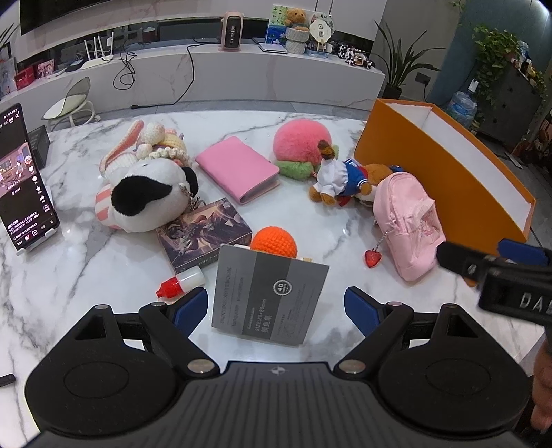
(1) Give the depth of the pink peach plush at (302, 145) relative to the camera.
Solution: 32.5 centimetres
(2) Estimate the distance that separates the panda plush at (145, 196) and the crochet bunny at (148, 145).
Solution: 9.6 centimetres
(3) depth from camera for the dark card box at (204, 234)
Solution: 24.9 centimetres
(4) Which one's nearer, the pink wallet at (238, 169) or the panda plush at (145, 196)?
Solution: The panda plush
(5) Exceeds 20 centimetres in width: the grey notebook at (269, 293)? Write 1 for yes and 0 for no.
Solution: 0
(6) Ranking the crochet bunny at (148, 145) and the sailor bear at (342, 183) by distance from the camera, which comes out farther?
Solution: The sailor bear
